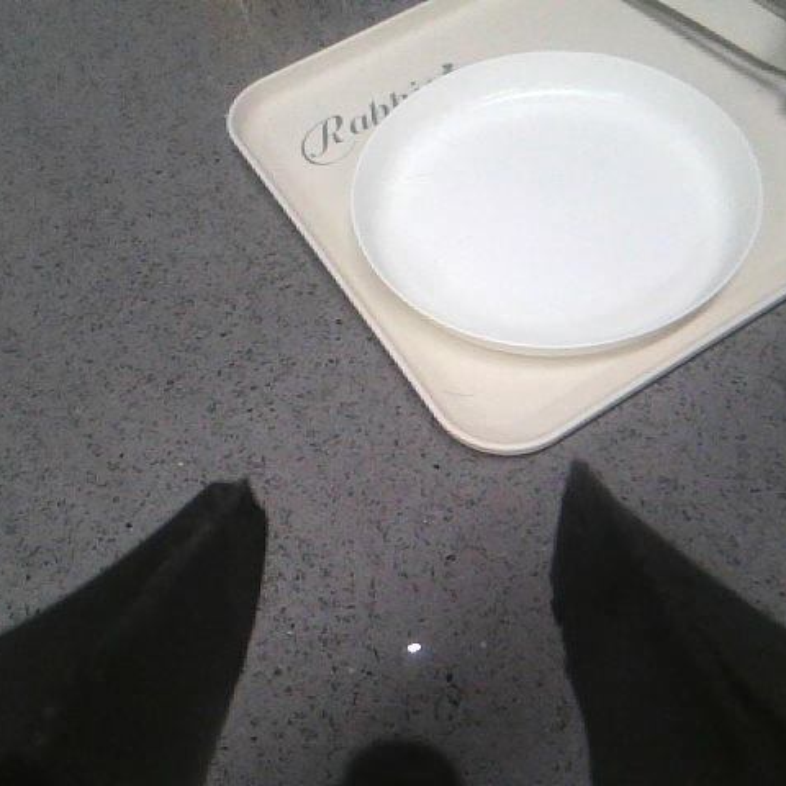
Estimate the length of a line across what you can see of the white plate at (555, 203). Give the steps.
Actual size ≈ 18.2 cm
Opposite edges: (352, 203), (760, 203)
Apparent size = 760 − 352 = 408 px
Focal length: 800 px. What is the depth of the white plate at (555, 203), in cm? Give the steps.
Distance = focal length × actual size ÷ apparent size = 800 × 18.2 ÷ 408 = 35.7 cm
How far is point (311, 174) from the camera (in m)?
0.413
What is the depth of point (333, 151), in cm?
42.1
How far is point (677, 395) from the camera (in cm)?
32.4
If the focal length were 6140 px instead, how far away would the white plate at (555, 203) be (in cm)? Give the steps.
Distance = focal length × actual size ÷ apparent size = 6140 × 18.2 ÷ 408 = 273.9 cm
